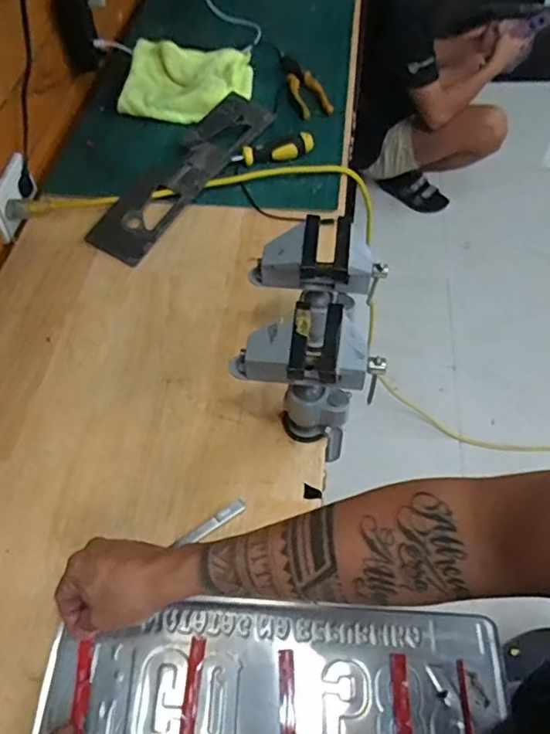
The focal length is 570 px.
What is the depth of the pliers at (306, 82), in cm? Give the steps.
Edge pixels: (280, 56), (310, 116)
Real span across the line of sight: about 11.6 cm
Span in pixels = sqrt((310 - 280)^2 + (116 - 56)^2) = 67 px
Depth = focal length * real span / span in pixels = 570 * 11.6 / 67 = 98.7 cm
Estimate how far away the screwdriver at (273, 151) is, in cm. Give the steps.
Edge pixels: (231, 162), (314, 140)
Real span across the line of sight: about 13.1 cm
Span in pixels = sqrt((314 - 231)^2 + (162 - 140)^2) = 86 px
Depth = focal length * real span / span in pixels = 570 * 13.1 / 86 = 86.8 cm
